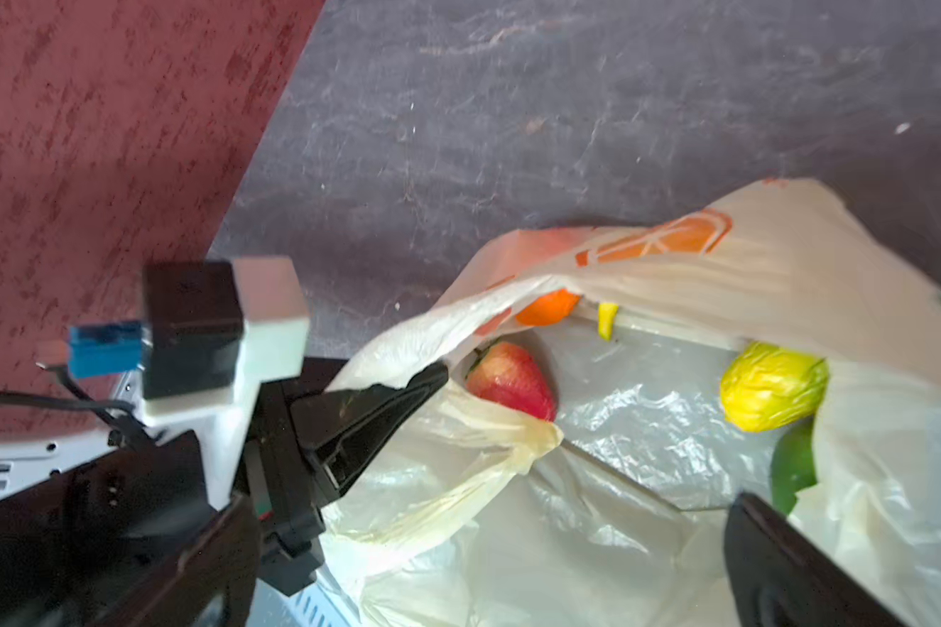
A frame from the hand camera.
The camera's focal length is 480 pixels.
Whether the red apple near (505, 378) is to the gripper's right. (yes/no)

Yes

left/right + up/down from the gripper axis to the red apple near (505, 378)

You'd move 1.8 cm right and 15.0 cm down.

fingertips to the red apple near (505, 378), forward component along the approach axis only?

I'd say 21.6 cm.

